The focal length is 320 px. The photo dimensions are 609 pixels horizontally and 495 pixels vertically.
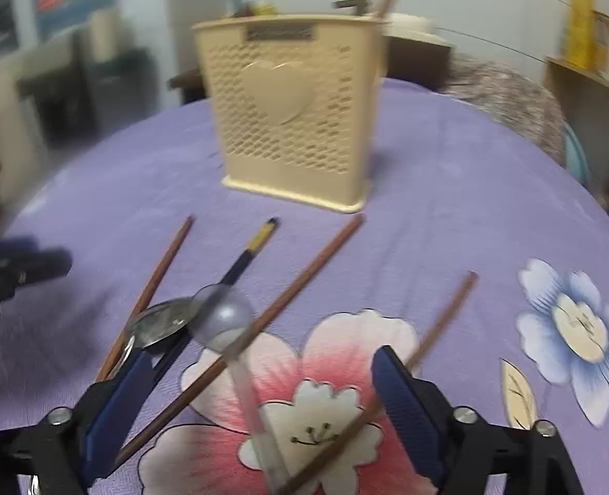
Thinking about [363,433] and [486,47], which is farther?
[486,47]

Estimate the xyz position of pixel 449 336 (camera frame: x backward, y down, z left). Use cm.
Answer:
(-17.1, 5.1, -8.8)

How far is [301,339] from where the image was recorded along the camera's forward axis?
171 millimetres

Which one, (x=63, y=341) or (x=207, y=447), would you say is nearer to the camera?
(x=207, y=447)

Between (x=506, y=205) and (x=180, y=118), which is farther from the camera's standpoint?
(x=180, y=118)

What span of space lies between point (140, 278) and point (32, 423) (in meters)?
0.126

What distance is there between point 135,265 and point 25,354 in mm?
107

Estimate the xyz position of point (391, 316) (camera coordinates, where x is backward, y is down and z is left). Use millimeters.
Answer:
(-183, 40, -52)

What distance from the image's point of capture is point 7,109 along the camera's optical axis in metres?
0.651

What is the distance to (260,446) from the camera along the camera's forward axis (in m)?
0.125

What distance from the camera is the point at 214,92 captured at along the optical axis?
0.754ft

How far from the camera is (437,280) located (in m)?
0.205

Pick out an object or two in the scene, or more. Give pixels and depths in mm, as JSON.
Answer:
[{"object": "chopsticks", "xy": [301, 284], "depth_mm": 198}, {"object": "pale spoon", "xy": [230, 324], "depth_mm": 176}]

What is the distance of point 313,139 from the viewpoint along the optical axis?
23.1 centimetres

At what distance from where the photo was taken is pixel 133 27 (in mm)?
778

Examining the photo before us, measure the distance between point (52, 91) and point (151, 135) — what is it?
727 mm

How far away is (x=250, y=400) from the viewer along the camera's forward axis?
14.3cm

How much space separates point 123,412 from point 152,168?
30.9cm
